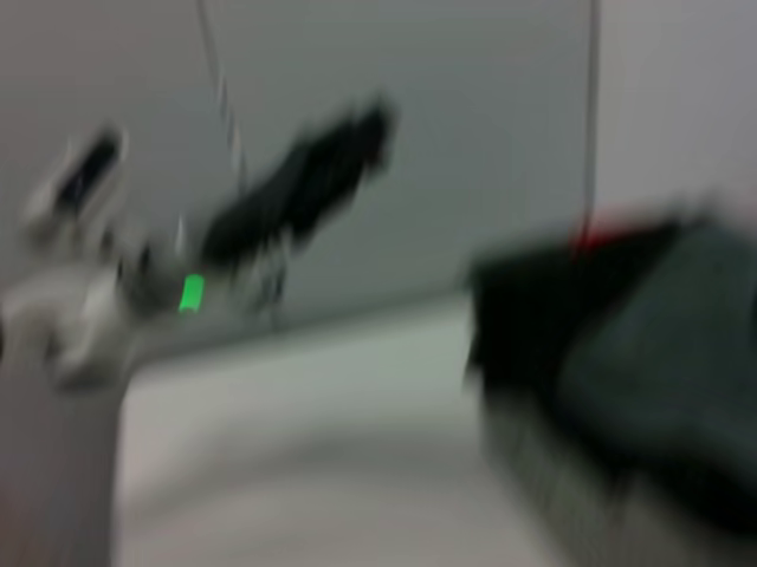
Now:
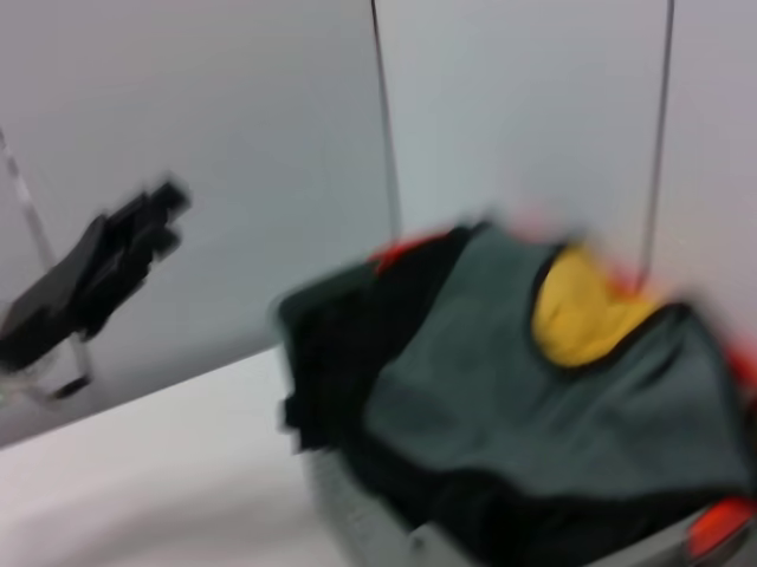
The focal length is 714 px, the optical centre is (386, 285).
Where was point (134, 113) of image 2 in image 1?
[344, 39]
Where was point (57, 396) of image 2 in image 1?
[253, 309]
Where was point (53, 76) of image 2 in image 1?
out of view
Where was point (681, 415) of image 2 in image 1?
out of view
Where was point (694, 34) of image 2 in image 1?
out of view
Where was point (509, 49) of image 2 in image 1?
out of view
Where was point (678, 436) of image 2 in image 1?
out of view
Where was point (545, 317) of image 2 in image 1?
out of view
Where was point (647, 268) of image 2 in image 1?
out of view
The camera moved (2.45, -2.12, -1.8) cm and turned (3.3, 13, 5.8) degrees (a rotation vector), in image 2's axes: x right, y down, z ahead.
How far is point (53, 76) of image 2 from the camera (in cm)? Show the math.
In image 1: out of view, so can't triangulate
Depth by eye ≈ 67.4 cm
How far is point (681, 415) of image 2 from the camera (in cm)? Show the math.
In image 1: out of view, so can't triangulate
Depth by eye ≈ 48.2 cm
